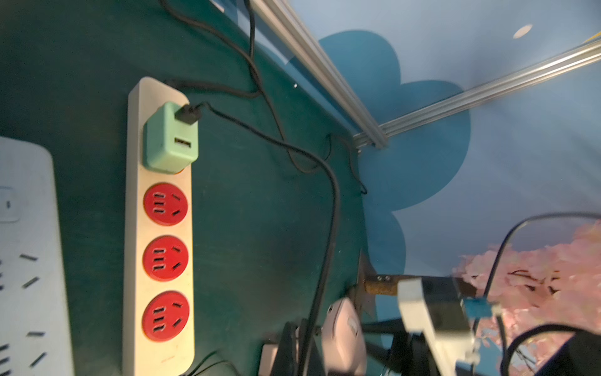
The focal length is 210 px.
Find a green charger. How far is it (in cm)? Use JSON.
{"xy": [170, 136], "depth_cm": 15.2}
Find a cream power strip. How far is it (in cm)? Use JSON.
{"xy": [157, 276], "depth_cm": 16.9}
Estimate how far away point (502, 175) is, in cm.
54.7
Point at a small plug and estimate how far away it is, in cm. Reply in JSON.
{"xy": [188, 114], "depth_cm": 15.5}
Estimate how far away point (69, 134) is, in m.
0.164
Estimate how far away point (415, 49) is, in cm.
42.8
